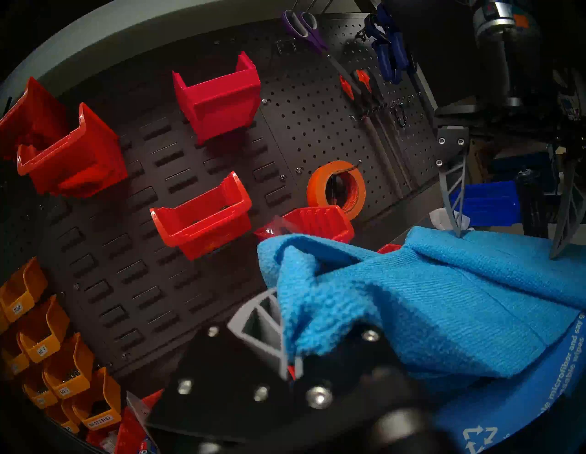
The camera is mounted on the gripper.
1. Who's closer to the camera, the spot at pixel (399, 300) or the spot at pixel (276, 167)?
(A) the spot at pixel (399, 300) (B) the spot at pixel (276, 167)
A
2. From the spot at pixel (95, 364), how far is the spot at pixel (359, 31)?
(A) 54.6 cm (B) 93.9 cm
B
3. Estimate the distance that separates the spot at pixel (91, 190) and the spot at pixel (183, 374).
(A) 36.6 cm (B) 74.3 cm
A
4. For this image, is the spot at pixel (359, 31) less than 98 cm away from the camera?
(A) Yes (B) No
A
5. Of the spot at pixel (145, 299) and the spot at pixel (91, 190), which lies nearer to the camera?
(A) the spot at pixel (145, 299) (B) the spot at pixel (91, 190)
B
